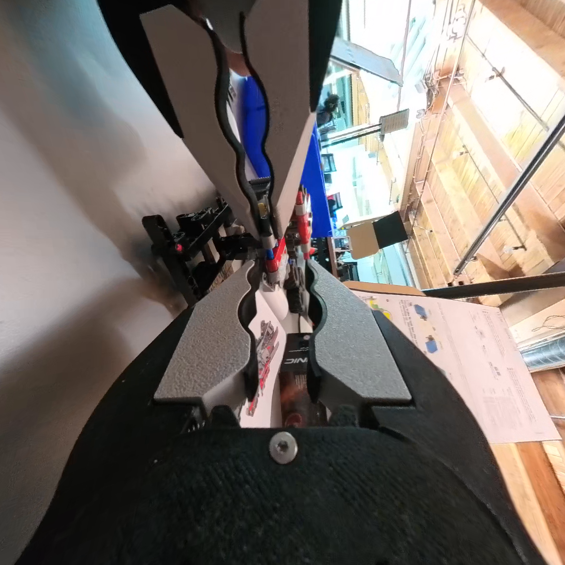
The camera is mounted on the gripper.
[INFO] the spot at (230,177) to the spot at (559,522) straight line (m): 6.334
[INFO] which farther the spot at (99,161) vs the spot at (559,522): spot at (559,522)
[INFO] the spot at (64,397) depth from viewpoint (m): 0.093
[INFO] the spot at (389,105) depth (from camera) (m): 4.567
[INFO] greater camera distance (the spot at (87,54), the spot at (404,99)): spot at (404,99)
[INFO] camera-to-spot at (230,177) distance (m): 0.119
